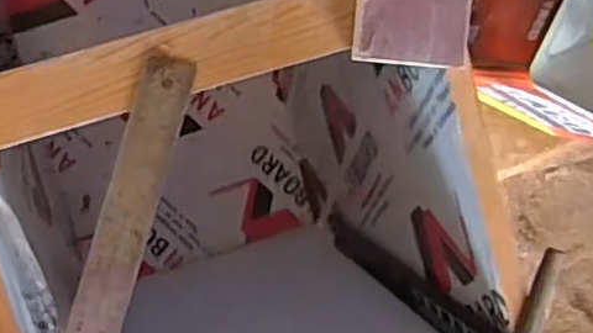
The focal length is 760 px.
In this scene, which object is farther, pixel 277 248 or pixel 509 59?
pixel 277 248

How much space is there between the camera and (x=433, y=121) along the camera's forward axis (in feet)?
2.11

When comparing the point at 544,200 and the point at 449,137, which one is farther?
the point at 544,200

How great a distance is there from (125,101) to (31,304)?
0.18 m

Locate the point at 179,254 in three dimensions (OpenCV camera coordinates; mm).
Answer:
(-181, 135, 1169)

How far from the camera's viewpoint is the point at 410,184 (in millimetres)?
739

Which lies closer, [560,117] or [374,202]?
[374,202]

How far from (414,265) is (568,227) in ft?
2.09

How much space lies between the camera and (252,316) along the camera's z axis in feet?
3.85

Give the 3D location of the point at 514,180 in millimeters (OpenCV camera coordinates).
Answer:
(347, 20, 1293)

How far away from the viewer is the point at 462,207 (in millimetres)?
640

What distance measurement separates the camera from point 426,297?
31.25 inches

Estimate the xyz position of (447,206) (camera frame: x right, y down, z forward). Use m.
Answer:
(0.126, 0.033, 0.672)

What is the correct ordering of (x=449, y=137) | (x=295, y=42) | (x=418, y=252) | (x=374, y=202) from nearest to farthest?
(x=295, y=42), (x=449, y=137), (x=418, y=252), (x=374, y=202)

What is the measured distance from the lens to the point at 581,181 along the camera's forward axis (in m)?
1.33

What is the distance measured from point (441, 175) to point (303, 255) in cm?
51.8

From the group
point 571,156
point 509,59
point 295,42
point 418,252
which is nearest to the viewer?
point 295,42

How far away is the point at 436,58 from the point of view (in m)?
0.56

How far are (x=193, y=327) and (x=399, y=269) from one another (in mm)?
457

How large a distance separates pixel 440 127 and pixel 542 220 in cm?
77.3

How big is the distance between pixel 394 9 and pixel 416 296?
0.37m

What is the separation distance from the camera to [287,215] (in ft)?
3.86

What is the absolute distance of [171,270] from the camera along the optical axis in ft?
3.86
